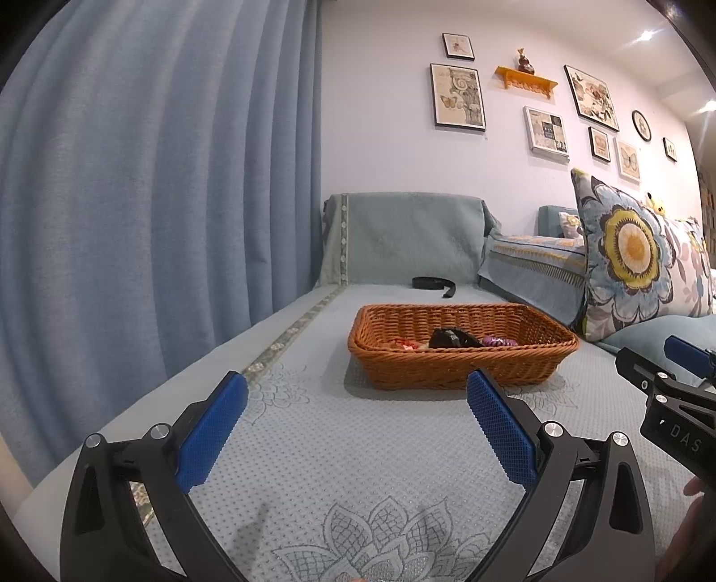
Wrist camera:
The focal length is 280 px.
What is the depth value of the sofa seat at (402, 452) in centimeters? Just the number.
20.4
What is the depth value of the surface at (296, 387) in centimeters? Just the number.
32.0
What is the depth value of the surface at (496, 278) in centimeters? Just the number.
100.1
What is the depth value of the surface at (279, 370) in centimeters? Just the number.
36.8
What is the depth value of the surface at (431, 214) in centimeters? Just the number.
124.5
